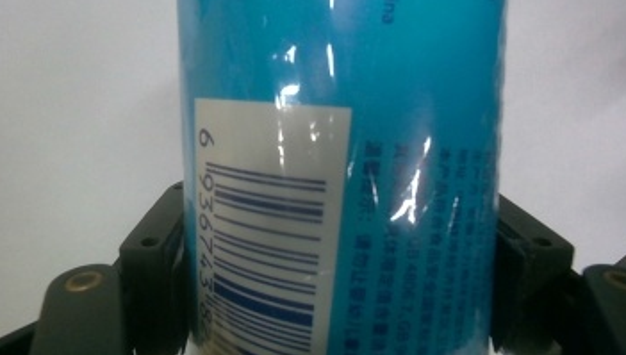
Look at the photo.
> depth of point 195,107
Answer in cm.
6.2 centimeters.
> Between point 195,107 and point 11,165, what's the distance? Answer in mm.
Close to 191 millimeters.
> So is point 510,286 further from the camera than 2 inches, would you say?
Yes.
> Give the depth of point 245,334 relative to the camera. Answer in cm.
6.3 centimeters from the camera.
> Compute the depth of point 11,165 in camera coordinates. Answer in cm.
The camera is 19.2 centimeters from point 11,165.
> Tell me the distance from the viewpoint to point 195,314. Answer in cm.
Roughly 7.3 centimeters from the viewpoint.
